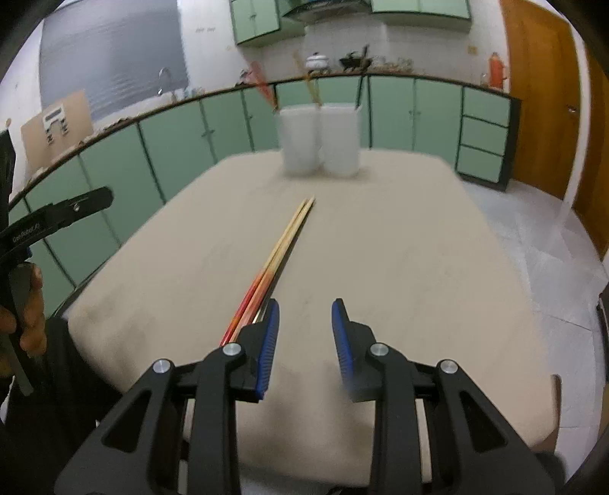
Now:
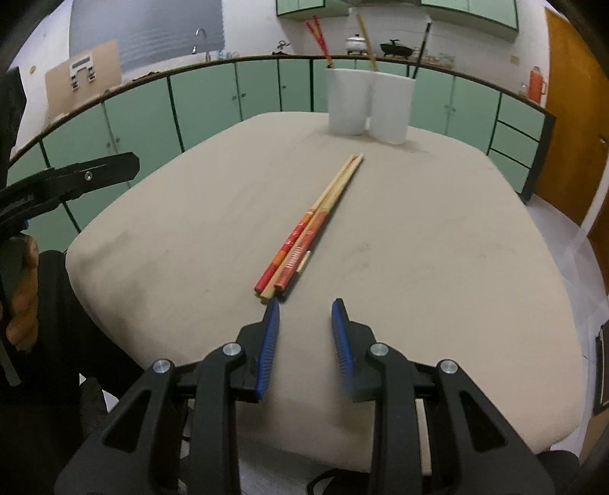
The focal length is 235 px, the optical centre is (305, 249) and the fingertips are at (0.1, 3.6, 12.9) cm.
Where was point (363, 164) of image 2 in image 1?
[314, 207]
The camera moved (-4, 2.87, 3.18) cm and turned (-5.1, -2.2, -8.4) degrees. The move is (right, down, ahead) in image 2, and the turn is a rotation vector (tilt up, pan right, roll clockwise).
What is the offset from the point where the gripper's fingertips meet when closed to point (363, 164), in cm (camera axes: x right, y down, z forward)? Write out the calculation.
Same point in image 1: (314, 207)
Lens distortion: too large to triangulate
Depth by eye: about 28.3 cm
Right of the camera: about 7.5 cm
Down from the camera: about -11.1 cm
From the fingertips = (right, down, depth) - fingertips = (7.5, -11.1, 28.3) - (0.1, 3.6, 12.9) = (7.4, -14.7, 15.4) cm
Between the fingers? no
